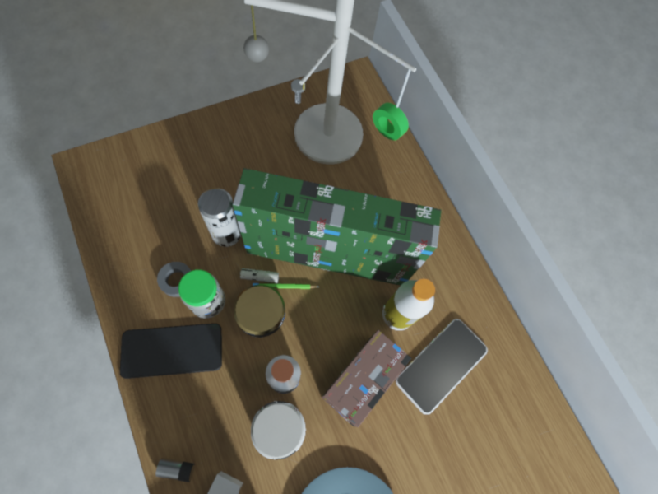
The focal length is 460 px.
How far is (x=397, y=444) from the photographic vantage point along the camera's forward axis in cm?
73.1

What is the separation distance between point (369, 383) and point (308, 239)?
9.35 inches

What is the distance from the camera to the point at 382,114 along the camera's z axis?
70.9 cm

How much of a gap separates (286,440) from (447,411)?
28.9cm

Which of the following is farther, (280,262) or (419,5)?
(419,5)

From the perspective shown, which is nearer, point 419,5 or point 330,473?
point 330,473

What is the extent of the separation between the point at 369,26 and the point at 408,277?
4.821ft

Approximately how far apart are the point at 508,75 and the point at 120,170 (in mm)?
1594

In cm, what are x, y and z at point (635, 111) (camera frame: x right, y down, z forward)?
(123.0, -54.3, 183.3)

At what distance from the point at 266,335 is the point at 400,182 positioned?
391mm

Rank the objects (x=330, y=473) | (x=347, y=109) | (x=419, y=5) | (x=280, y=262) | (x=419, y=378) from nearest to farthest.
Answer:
(x=330, y=473), (x=419, y=378), (x=280, y=262), (x=347, y=109), (x=419, y=5)

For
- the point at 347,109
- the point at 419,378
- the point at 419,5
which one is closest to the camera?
the point at 419,378

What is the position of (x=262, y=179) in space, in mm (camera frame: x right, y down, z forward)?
(-94, -95, 645)

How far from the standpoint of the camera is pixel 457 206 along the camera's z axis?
899 millimetres

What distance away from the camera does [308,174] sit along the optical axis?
88.6 cm

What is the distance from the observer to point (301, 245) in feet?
2.391

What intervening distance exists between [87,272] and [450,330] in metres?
0.636

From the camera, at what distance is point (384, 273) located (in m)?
0.777

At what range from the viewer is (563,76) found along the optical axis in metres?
1.869

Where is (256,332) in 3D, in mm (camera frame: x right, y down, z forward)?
(-118, 138, 741)

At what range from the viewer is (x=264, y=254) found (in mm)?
809

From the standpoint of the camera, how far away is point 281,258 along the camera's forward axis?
2.649ft
